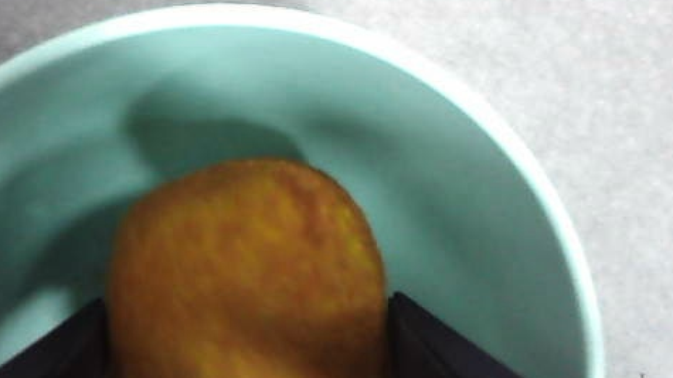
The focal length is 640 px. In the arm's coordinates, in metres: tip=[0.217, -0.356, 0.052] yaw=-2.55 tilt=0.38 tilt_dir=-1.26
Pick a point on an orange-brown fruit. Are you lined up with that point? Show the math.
Orange-brown fruit: at (248, 316)
Where the gripper would land: (256, 315)
Error right in the image ≈ -0.004 m
Error up in the image ≈ 0.006 m
Image right, in the arm's axes = (cos(yaw), sin(yaw)) = (cos(-2.55), sin(-2.55)) = (-0.830, -0.558)
Image up, in the arm's axes = (-sin(yaw), cos(yaw)) = (0.558, -0.830)
Move = error right * image right + error up * image up = -0.004 * (-0.830, -0.558) + 0.006 * (0.558, -0.830) = (0.007, -0.003) m
Goal = tip + move = (0.217, -0.356) + (0.007, -0.003) = (0.224, -0.359) m
Length of the move = sqrt(0.007^2 + (-0.003)^2) = 0.008 m
Lined up (within 0.02 m)? 0.008 < 0.02, so yes
